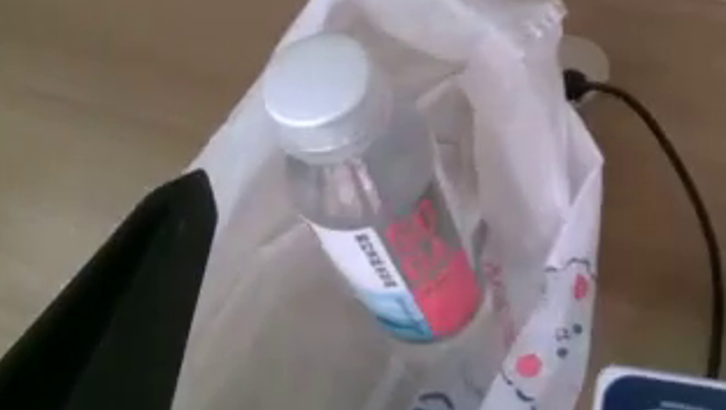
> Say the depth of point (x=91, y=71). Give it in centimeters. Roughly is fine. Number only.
61
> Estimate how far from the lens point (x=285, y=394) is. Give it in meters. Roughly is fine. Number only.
0.40
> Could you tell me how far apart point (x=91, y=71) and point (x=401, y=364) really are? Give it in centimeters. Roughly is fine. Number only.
36
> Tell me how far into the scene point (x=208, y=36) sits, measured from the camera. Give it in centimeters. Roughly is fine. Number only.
60
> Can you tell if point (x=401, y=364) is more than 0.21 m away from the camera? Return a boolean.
true
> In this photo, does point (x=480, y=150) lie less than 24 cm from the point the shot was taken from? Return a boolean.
false
